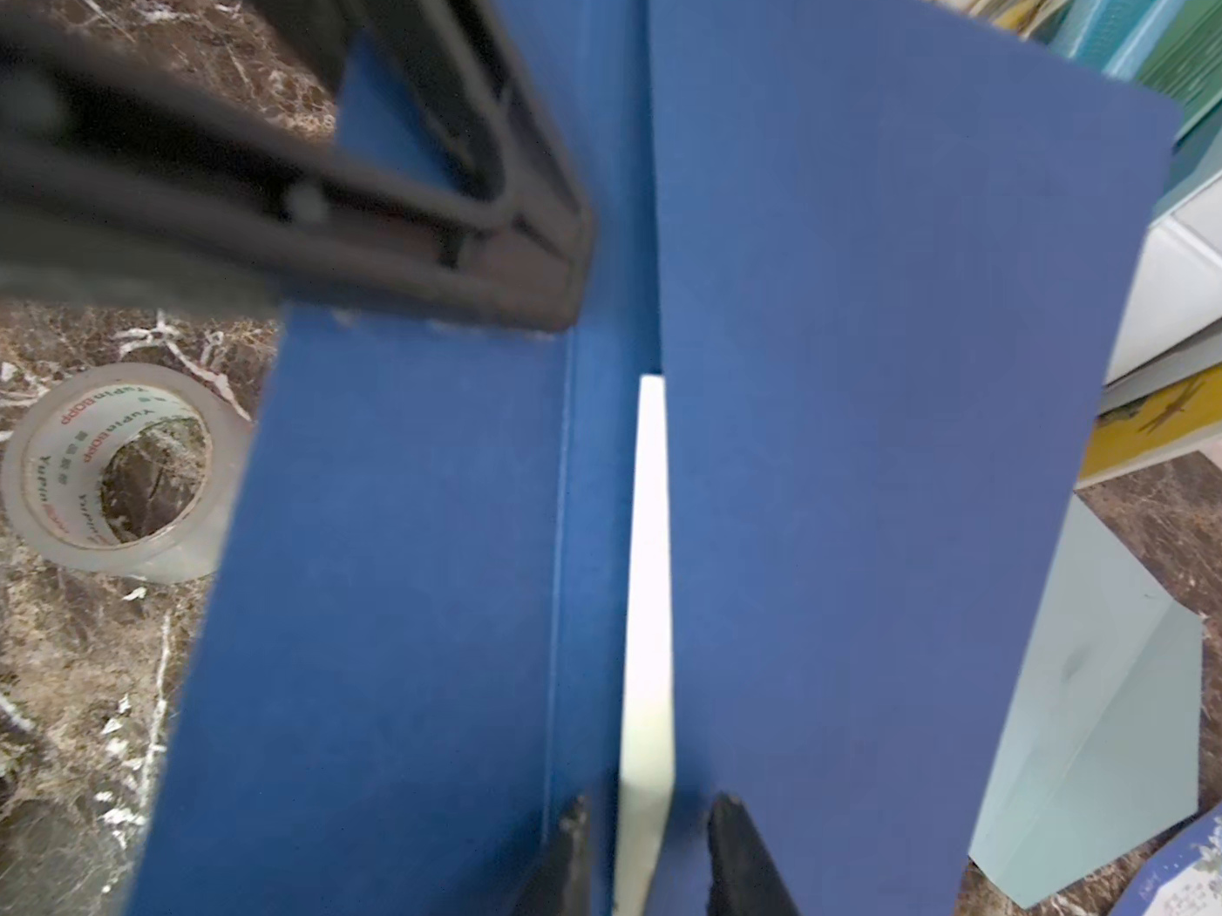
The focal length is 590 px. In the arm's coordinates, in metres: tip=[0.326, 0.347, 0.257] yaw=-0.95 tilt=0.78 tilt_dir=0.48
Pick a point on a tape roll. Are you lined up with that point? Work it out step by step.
Tape roll: at (71, 436)
Going straight down, the gripper lands at: (652, 832)
Gap right in the picture ~ -0.267 m
Gap up in the picture ~ 0.133 m
Picture right, in the arm's axes = (cos(yaw), sin(yaw)) = (cos(-0.95), sin(-0.95)) = (0.582, -0.813)
Picture up, in the arm's axes = (-sin(yaw), cos(yaw)) = (0.813, 0.582)
Move = gap right * picture right + gap up * picture up = -0.267 * (0.582, -0.813) + 0.133 * (0.813, 0.582) = (-0.047, 0.294) m
Goal = tip + move = (0.326, 0.347) + (-0.047, 0.294) = (0.279, 0.641) m
Distance to move = sqrt((-0.047)**2 + 0.294**2) = 0.298 m
Lined up (within 0.02 m)? 0.298 >= 0.02, so no
